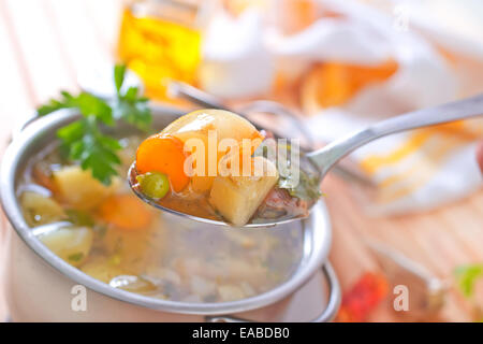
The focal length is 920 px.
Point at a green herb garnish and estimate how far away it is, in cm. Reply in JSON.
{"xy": [91, 122], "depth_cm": 38.5}
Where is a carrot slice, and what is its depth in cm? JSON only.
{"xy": [163, 159], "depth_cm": 30.9}
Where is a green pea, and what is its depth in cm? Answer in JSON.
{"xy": [154, 184], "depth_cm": 31.4}
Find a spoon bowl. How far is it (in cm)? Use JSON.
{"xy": [194, 217], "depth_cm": 32.0}
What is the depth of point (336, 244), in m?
0.466
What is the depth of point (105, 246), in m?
0.363
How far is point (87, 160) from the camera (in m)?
0.372
